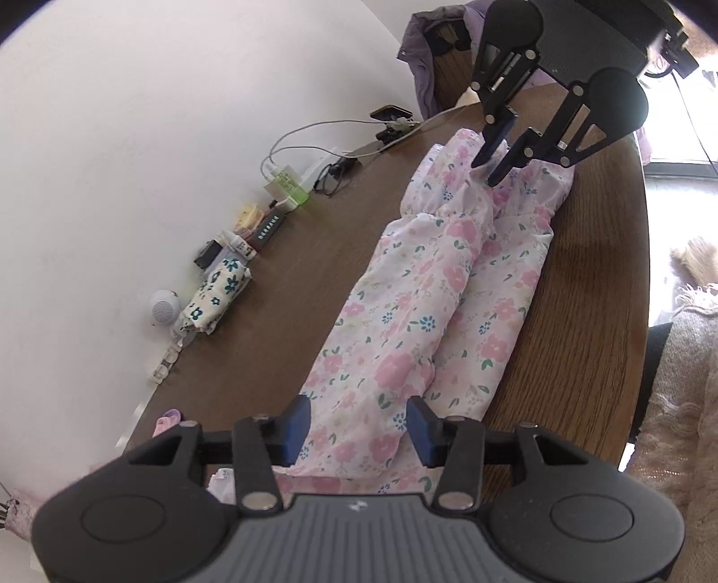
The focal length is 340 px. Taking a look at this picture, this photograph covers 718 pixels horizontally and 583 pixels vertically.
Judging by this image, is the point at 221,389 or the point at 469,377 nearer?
the point at 469,377

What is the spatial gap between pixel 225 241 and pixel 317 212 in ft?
0.771

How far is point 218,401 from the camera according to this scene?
399mm

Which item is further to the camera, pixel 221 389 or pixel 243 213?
pixel 243 213

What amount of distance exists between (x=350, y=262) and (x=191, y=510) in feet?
1.154

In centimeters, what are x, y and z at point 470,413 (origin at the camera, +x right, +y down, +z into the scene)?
(6.0, 4.8, 17.1)

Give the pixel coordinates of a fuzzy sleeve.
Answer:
[682,381]

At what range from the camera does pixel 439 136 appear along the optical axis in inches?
18.19

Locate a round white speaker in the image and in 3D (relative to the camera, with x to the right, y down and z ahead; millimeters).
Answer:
[164, 307], at (-410, -35, 618)

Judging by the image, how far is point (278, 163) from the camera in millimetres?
803

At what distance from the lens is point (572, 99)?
0.141 meters

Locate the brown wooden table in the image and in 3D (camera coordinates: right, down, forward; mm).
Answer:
(269, 278), at (-149, -76, 540)

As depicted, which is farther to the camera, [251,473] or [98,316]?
[98,316]

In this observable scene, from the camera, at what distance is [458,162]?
10.36 inches

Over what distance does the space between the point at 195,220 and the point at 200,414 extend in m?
0.499

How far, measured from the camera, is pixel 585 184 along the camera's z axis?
213 millimetres

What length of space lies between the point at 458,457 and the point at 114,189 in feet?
2.729

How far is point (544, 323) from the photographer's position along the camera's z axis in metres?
0.179

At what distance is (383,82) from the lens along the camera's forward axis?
0.973 metres

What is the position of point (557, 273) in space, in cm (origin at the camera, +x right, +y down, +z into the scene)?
(13.1, -3.4, 19.1)
